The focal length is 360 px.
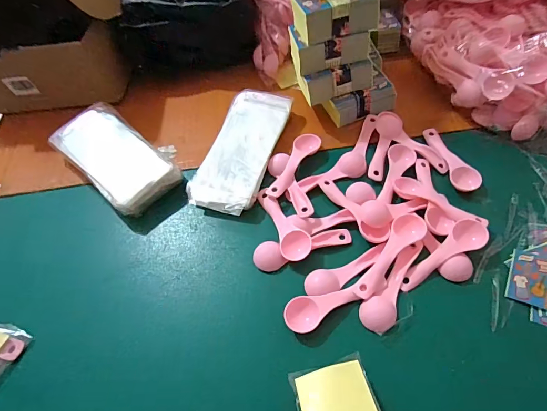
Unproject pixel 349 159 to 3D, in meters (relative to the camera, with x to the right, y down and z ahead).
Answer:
(0.102, -0.061, 0.472)

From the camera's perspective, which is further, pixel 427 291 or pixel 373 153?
pixel 373 153

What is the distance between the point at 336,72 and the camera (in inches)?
18.44

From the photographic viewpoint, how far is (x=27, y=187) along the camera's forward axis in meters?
0.53

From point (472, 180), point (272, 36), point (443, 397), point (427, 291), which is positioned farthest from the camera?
point (272, 36)

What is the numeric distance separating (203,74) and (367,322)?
481 millimetres

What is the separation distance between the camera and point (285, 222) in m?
0.42

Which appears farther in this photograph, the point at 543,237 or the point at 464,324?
the point at 543,237

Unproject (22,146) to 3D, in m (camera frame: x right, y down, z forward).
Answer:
(-0.374, -0.088, 0.573)

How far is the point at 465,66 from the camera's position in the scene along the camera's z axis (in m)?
0.46

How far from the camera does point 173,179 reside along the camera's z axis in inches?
18.38

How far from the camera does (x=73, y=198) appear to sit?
50.1 centimetres

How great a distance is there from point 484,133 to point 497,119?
0.084 ft

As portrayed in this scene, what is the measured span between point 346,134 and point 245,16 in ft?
0.89

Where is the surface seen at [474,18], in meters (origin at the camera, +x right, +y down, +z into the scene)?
(0.283, -0.262, 0.489)

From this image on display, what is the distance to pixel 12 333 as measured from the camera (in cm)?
39.6

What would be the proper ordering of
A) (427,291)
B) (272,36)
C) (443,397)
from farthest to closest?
(272,36) > (427,291) > (443,397)

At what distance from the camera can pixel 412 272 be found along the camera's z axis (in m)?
0.38

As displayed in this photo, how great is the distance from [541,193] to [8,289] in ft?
2.07

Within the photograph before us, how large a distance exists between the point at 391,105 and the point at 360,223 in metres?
0.21

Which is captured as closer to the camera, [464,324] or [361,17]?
[464,324]

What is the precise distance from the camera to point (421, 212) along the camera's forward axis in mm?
407

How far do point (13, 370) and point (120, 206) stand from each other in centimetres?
19.3
